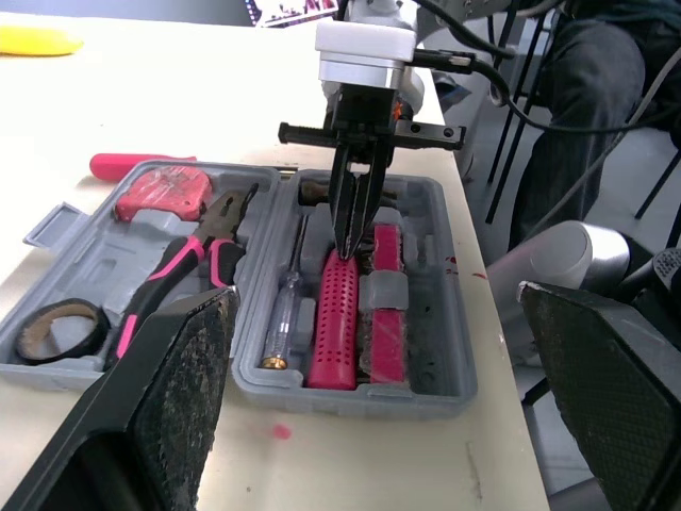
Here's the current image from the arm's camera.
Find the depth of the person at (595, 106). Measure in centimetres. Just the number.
85.1
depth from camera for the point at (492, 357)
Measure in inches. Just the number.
8.9
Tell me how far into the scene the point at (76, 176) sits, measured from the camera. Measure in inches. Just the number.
14.4
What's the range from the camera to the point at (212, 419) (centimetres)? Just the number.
8.2
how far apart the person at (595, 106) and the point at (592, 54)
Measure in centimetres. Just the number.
13.5
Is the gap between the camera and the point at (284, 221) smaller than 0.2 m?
no
